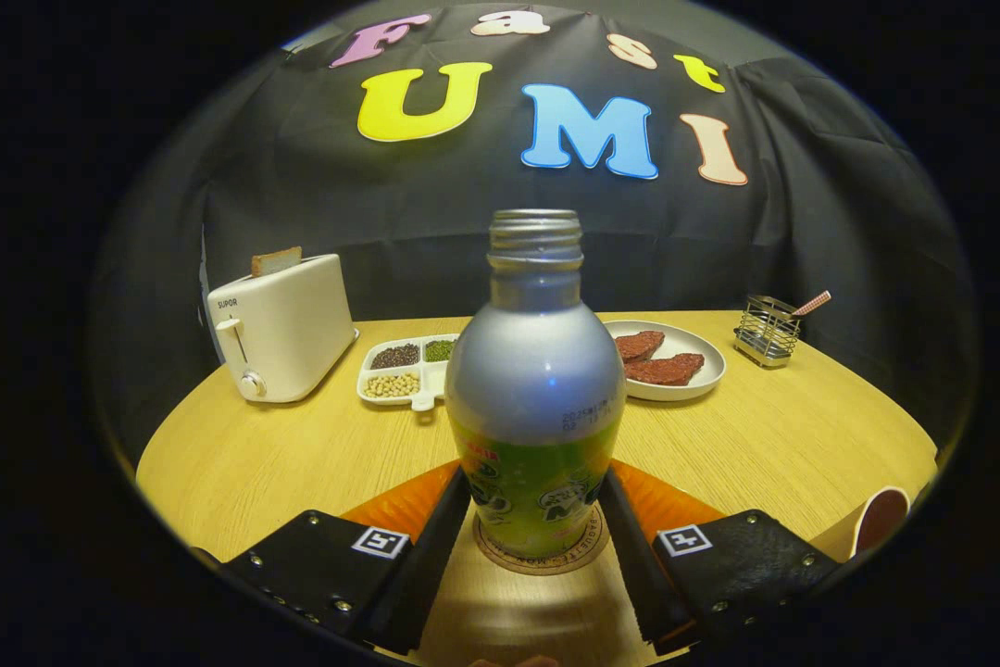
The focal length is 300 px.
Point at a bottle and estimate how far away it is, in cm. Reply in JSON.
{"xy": [536, 369], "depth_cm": 7.8}
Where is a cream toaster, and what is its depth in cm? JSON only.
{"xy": [281, 316], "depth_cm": 22.6}
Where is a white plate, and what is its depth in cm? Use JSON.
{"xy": [680, 341], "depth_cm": 41.0}
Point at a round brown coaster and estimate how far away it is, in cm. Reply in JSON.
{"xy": [515, 563], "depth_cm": 13.3}
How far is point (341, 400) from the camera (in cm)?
28.1
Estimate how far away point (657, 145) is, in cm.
53.7
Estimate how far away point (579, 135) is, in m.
0.50
